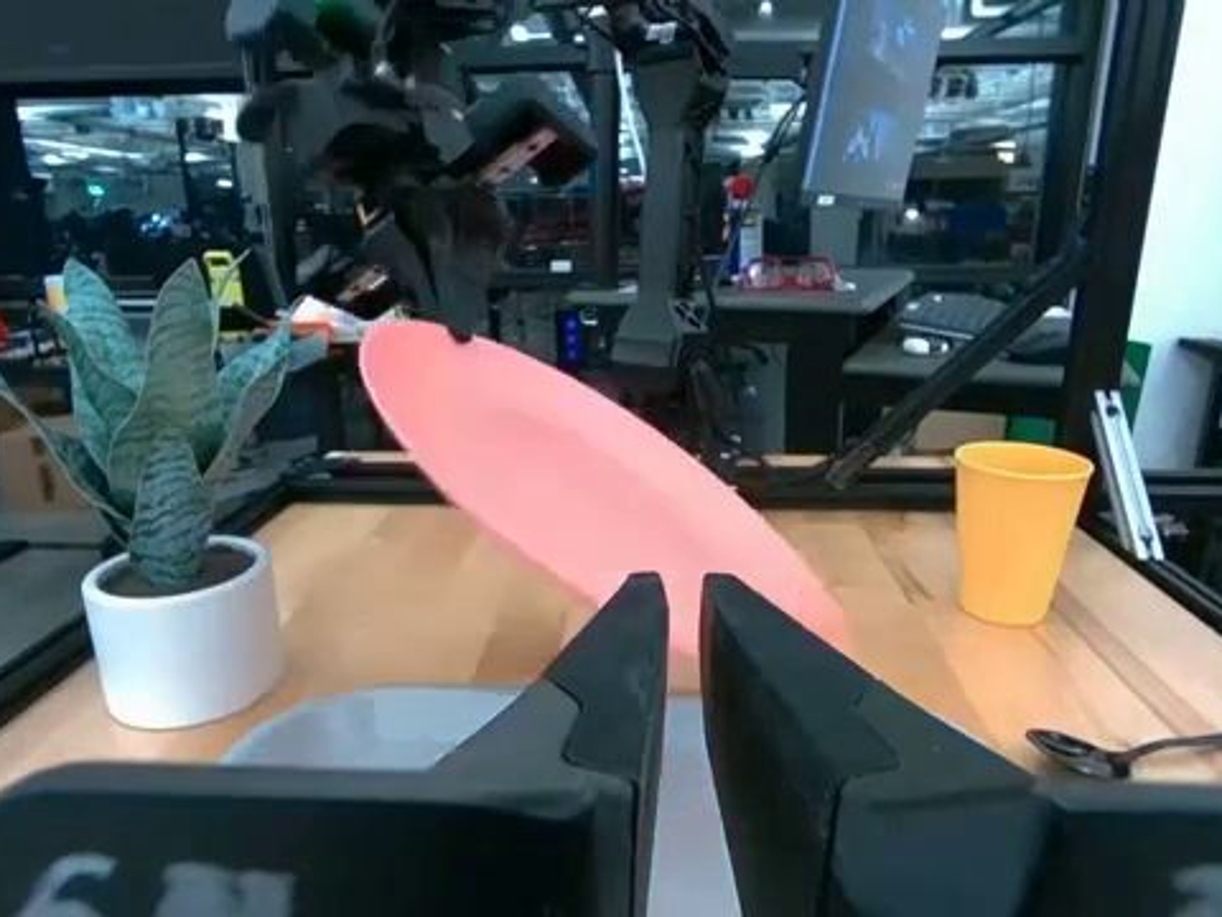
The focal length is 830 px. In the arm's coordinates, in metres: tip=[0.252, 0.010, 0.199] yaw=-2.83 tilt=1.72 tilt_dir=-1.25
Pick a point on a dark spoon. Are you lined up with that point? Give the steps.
Dark spoon: at (1088, 760)
Going straight down, the gripper lands: below the picture
Error right in the picture ≈ 0.224 m
Error up in the picture ≈ 0.260 m
Picture right, in the arm's axes = (cos(yaw), sin(yaw)) = (cos(-2.83), sin(-2.83)) = (-0.952, -0.307)
Picture up, in the arm's axes = (-sin(yaw), cos(yaw)) = (0.307, -0.952)
Move = error right × picture right + error up × picture up = 0.224 × (-0.952, -0.307) + 0.260 × (0.307, -0.952) = (-0.133, -0.316) m
Target = tip + move = (0.252, 0.010) + (-0.133, -0.316) = (0.119, -0.306) m
Distance to move = √((-0.133)² + (-0.316)²) = 0.343 m
Lined up (within 0.02 m)? 0.343 ≥ 0.02, so no
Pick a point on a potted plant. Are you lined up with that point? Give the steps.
Potted plant: at (182, 594)
Going straight down, the gripper lands: below the picture
Error right in the picture ≈ -0.228 m
Error up in the picture ≈ 0.291 m
Picture right, in the arm's axes = (cos(yaw), sin(yaw)) = (cos(-2.83), sin(-2.83)) = (-0.952, -0.307)
Picture up, in the arm's axes = (-sin(yaw), cos(yaw)) = (0.307, -0.952)
Move = error right × picture right + error up × picture up = -0.228 × (-0.952, -0.307) + 0.291 × (0.307, -0.952) = (0.306, -0.207) m
Target = tip + move = (0.252, 0.010) + (0.306, -0.207) = (0.558, -0.197) m
Distance to move = √(0.306² + (-0.207)²) = 0.369 m
Lined up (within 0.02 m)? 0.369 ≥ 0.02, so no
